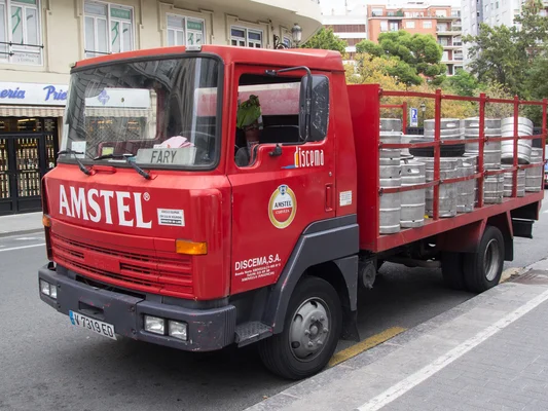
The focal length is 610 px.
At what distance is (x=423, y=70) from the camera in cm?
7092

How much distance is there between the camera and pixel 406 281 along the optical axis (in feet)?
25.7

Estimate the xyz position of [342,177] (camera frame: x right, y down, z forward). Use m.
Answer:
(0.52, -0.22, 4.63)

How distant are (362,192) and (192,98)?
1736 mm

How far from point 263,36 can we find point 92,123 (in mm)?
19833

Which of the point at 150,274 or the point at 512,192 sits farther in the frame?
the point at 512,192

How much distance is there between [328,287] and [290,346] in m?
0.56

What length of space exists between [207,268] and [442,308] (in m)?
3.72

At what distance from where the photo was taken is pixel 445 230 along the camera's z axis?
5.98 metres

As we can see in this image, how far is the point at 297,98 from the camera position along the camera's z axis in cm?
437

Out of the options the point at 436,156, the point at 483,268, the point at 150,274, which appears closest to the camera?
the point at 150,274

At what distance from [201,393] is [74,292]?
116 centimetres

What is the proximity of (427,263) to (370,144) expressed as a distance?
234 centimetres

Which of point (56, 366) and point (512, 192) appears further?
point (512, 192)

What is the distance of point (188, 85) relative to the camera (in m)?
3.92

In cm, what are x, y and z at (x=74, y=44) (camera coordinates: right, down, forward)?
(-574, -463, 1764)

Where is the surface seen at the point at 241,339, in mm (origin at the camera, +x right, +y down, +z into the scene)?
(-209, 852, 3877)

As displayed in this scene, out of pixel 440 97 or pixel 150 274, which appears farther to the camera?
pixel 440 97

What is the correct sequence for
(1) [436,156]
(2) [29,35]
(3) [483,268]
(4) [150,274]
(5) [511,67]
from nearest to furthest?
(4) [150,274]
(1) [436,156]
(3) [483,268]
(2) [29,35]
(5) [511,67]

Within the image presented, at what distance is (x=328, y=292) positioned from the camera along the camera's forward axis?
4.60 metres

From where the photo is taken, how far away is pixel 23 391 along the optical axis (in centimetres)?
443

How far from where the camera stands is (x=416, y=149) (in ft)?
19.0

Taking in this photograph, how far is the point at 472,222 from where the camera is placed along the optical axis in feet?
21.3
